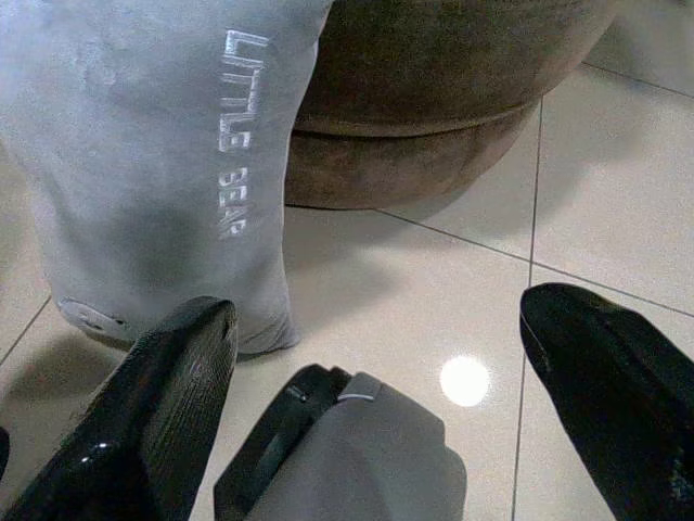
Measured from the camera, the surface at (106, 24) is 25.1 centimeters away.
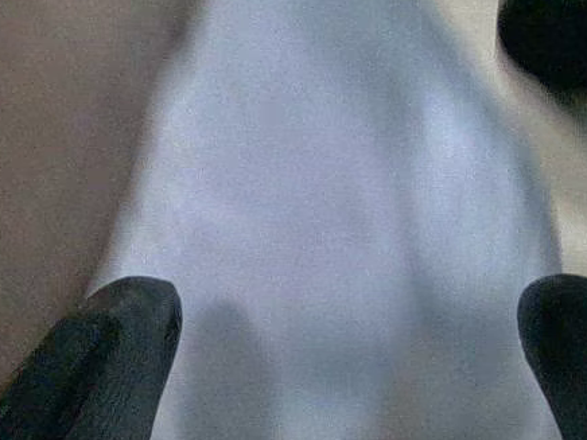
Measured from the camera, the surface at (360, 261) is 17.1 centimeters away.
